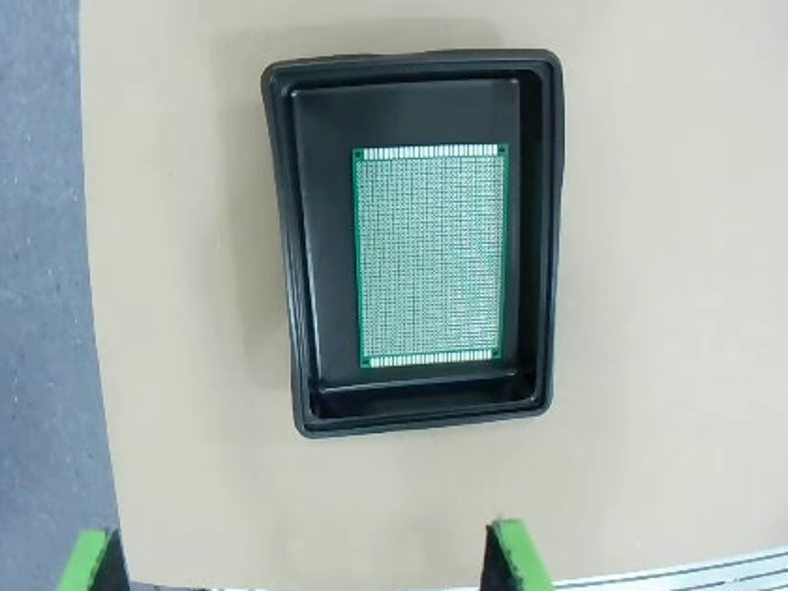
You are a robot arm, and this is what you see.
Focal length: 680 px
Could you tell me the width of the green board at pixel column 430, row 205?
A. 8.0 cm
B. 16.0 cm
A
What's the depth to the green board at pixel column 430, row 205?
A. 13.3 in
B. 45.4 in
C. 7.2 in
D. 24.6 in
A
